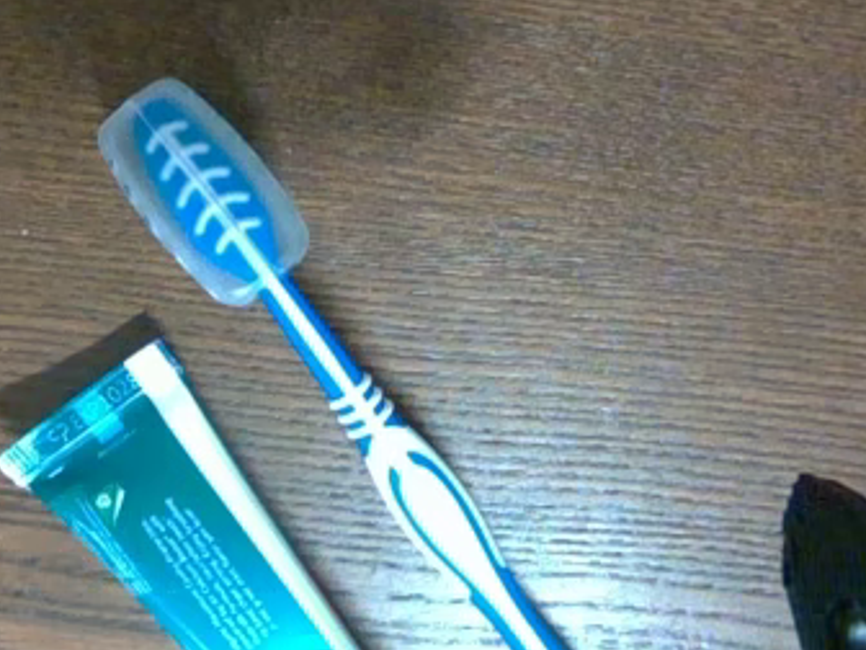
Which side edge of the frame is the teal toothpaste tube farthest from: left or right?
A) right B) left
-> A
If I pad the canvas so the teal toothpaste tube ends up centred, which side needs no padding, right or left?
A) left B) right
-> B
